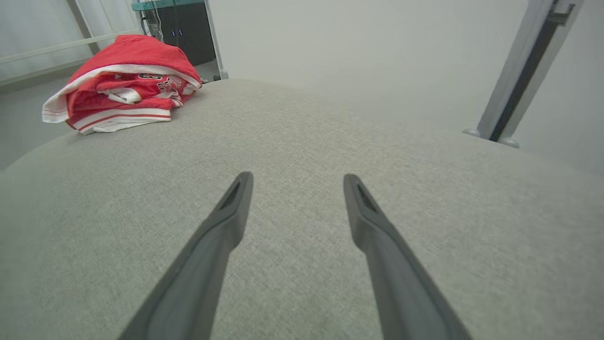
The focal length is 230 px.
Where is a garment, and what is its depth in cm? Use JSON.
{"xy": [122, 82], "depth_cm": 32.4}
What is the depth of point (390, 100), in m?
0.62
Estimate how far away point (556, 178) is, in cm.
22.1
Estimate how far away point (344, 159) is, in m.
0.25
